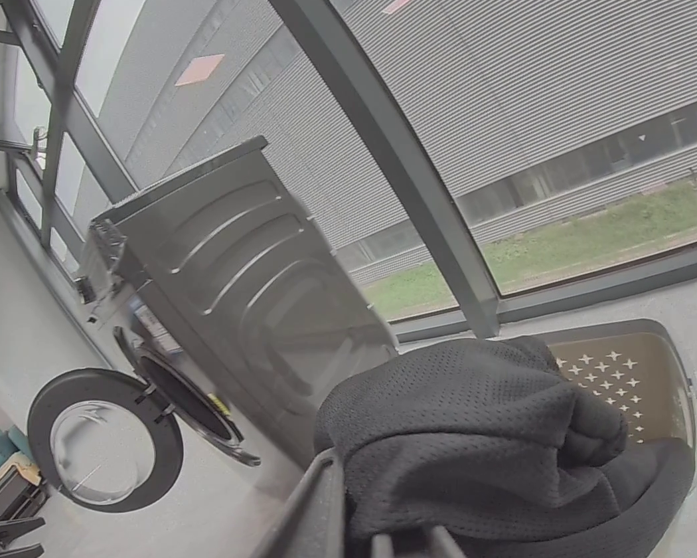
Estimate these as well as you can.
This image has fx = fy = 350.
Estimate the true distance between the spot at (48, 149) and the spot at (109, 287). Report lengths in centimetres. About 260.5 centimetres.
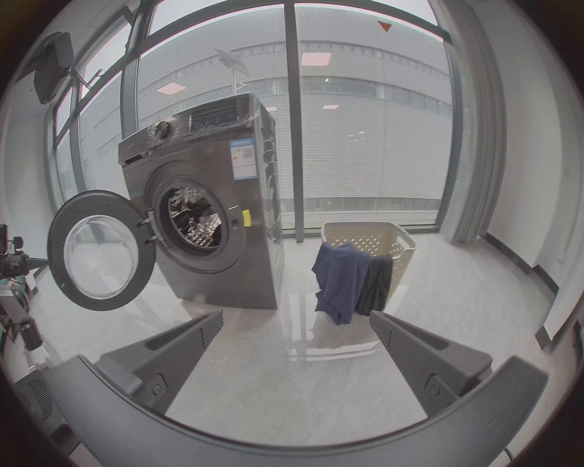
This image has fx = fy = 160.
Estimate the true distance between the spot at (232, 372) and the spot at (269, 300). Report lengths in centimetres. About 33.2 centimetres.
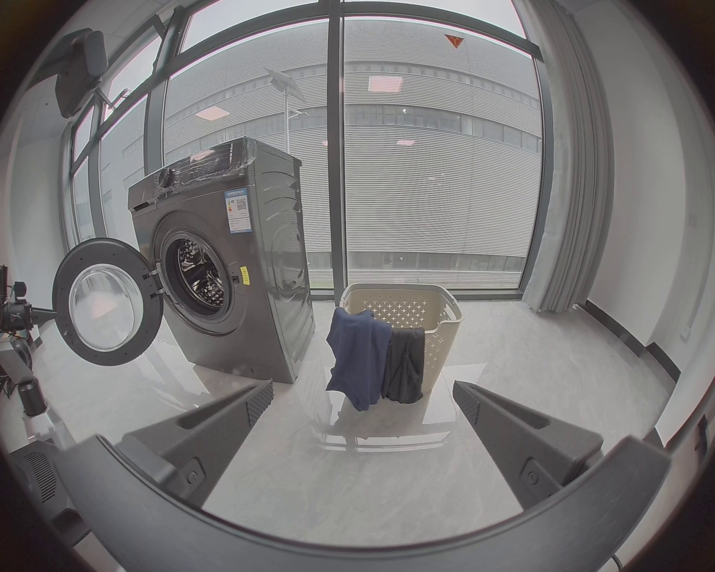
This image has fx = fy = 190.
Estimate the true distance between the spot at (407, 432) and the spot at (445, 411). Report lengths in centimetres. About 16.4 centimetres.
